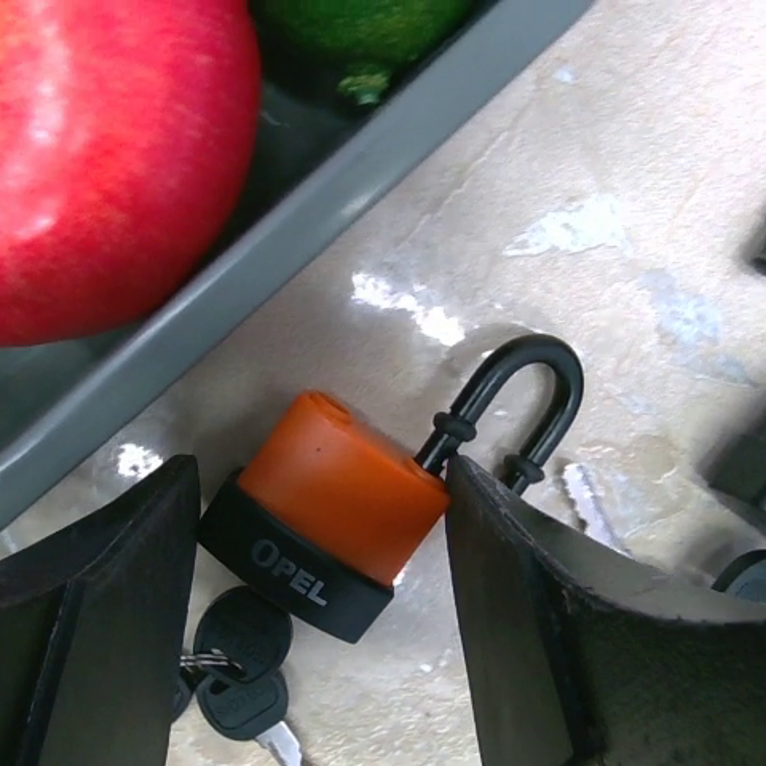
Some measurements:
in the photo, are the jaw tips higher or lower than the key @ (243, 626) In the photo, the jaw tips appear higher than the key @ (243, 626).
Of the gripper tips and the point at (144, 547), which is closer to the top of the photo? The gripper tips are nearer the top of the photo than the point at (144, 547).
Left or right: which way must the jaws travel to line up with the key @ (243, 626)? left
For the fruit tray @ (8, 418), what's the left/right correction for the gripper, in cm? 7.4 cm left to line up with the fruit tray @ (8, 418).
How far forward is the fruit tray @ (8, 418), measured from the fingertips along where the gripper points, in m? Around 0.008 m forward.
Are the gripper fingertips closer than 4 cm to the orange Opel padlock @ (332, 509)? Yep
